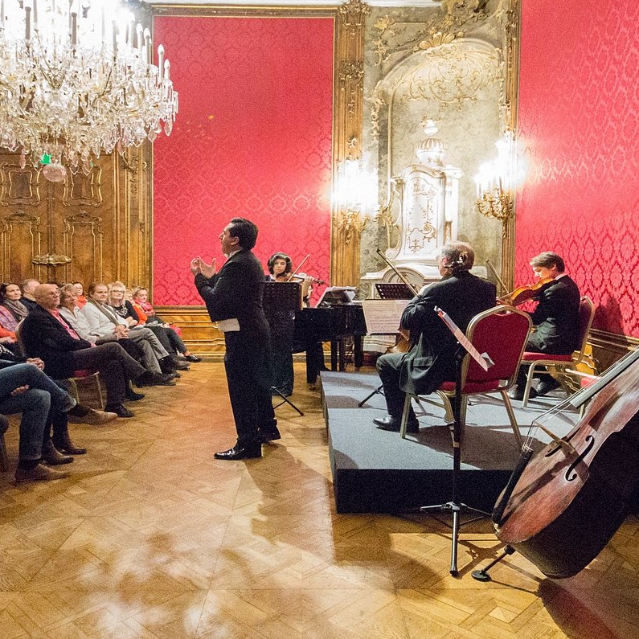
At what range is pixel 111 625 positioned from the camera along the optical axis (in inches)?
74.3

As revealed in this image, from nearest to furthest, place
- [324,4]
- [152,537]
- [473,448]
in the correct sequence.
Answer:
[152,537] → [473,448] → [324,4]

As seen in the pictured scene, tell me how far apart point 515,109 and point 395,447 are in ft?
13.8

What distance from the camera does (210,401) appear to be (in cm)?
513

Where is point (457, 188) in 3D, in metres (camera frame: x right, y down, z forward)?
(1.74, -1.66, 7.21)

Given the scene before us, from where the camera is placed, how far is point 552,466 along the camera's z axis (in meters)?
1.98

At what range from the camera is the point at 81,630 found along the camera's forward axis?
73.1 inches

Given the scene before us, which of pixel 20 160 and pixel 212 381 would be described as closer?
pixel 212 381

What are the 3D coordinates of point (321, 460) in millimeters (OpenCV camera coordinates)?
(5, 867, 3564)

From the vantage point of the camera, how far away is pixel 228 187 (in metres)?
7.26

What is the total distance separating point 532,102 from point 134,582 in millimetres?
5196

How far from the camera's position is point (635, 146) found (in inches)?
145

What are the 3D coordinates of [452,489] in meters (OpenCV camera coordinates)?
(0.60, 0.77, 2.65)

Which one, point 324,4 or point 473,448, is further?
point 324,4

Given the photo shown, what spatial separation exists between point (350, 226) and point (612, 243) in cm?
365

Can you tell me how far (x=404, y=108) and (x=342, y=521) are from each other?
19.7 feet

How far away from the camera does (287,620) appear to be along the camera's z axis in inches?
76.3

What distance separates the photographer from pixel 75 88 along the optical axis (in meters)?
4.39

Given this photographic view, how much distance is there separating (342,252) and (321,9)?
3096 millimetres

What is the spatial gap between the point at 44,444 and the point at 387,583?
223cm

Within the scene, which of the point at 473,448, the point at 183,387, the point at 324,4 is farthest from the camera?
the point at 324,4

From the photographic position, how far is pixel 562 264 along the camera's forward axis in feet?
14.8

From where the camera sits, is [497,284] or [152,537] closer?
[152,537]
